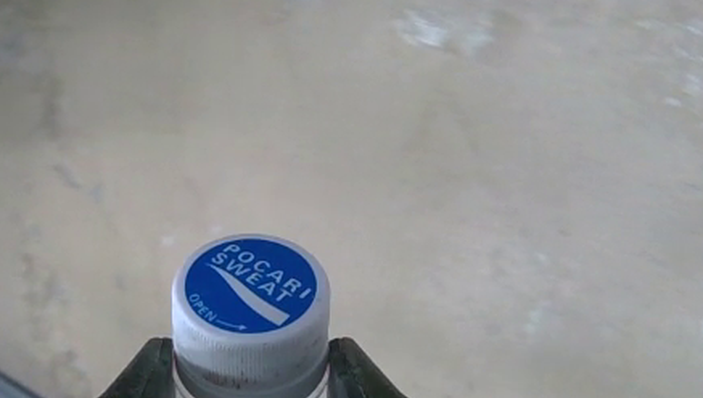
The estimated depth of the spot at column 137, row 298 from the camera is 20.3 in.
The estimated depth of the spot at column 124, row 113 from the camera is 18.1 in.
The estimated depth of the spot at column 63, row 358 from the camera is 24.9 in.
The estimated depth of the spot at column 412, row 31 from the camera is 12.4 in.
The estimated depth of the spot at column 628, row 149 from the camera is 10.7 in.
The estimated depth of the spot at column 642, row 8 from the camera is 10.2 in.
